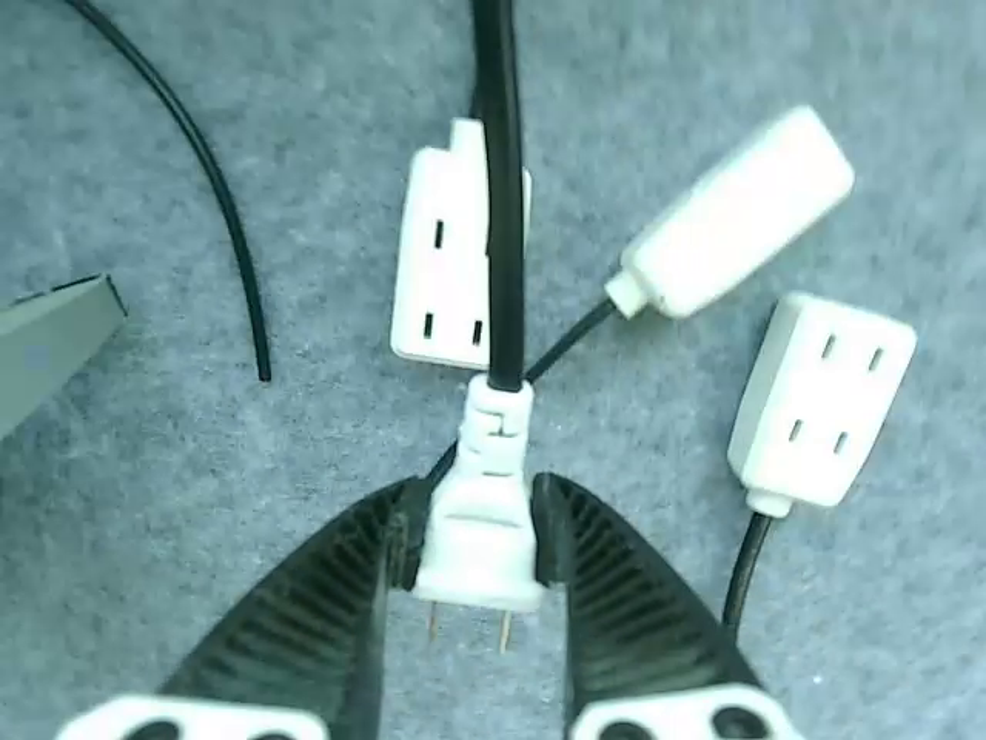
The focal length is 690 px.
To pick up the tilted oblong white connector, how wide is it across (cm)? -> 2.4
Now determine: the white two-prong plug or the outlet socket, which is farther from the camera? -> outlet socket
